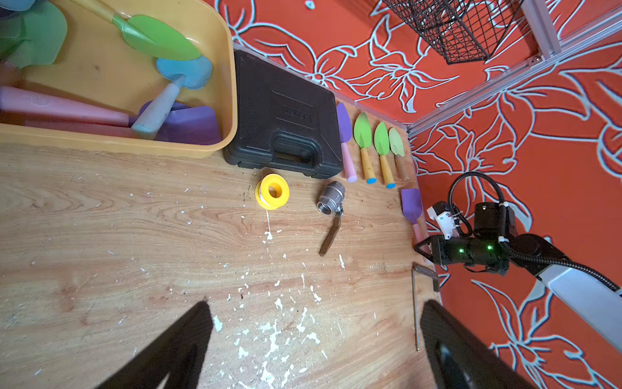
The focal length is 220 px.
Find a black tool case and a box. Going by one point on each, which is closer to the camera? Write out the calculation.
Black tool case: at (283, 113), depth: about 39.8 cm
Box: at (101, 143), depth: about 23.8 cm
Depths: 23.8 < 39.8
Closer: box
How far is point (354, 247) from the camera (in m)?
0.50
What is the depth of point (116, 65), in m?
0.32
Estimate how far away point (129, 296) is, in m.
0.27
